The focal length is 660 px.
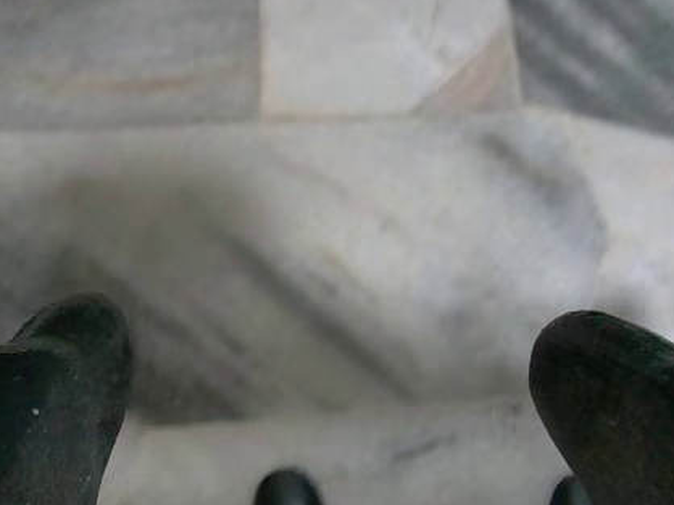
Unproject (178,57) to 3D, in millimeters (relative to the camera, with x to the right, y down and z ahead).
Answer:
(-174, -213, 717)

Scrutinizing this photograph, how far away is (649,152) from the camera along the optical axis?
2.544 feet

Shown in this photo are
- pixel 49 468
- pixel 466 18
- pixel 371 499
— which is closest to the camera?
pixel 49 468

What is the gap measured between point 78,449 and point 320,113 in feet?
2.205

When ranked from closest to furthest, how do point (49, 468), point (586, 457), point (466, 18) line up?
point (49, 468) → point (586, 457) → point (466, 18)

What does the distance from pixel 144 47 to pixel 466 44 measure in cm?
36.3

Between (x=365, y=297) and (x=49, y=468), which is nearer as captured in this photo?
(x=49, y=468)

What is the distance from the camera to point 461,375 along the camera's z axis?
0.676 meters

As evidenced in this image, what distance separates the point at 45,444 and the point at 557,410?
0.225 feet

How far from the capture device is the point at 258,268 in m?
0.671

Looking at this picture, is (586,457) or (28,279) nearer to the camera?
(586,457)

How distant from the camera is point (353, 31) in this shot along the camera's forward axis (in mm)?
754

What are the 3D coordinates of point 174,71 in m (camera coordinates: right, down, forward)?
(-0.176, -0.196, 0.712)

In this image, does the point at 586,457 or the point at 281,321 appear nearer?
the point at 586,457

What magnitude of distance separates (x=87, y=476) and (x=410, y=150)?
2.207ft

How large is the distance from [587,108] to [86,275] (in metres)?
0.583

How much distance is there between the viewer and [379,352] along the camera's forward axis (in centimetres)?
66.9

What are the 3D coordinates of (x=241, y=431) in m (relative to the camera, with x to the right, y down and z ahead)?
(-0.093, 0.174, 0.631)

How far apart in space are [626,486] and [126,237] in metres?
0.634

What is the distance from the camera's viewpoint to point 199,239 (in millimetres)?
670

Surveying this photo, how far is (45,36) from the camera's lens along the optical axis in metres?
0.704

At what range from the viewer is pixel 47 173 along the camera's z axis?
0.666m

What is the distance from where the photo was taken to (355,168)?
713 millimetres
